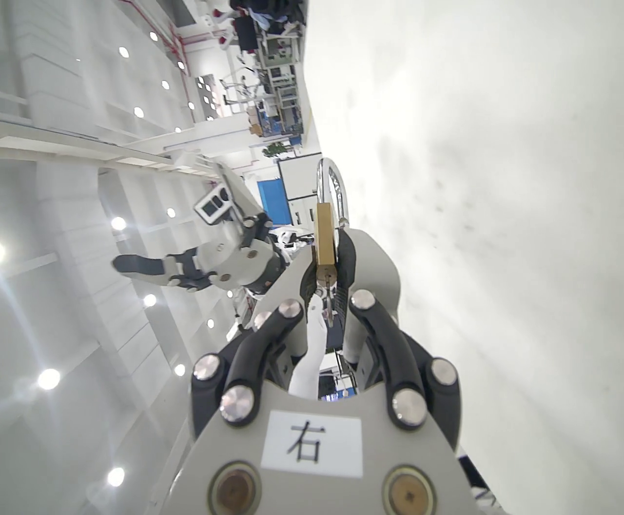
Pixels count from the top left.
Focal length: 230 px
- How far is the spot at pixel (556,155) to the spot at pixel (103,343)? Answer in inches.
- Around 191.4 in.
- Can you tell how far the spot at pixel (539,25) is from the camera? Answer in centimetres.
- About 8.8 cm from the camera.
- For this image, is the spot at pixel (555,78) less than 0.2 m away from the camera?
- Yes.
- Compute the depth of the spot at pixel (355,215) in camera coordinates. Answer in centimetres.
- It's roughly 45.6 cm from the lens.
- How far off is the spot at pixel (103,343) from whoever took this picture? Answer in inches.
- Roughly 129.7 in.
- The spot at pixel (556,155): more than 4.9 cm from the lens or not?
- Yes.
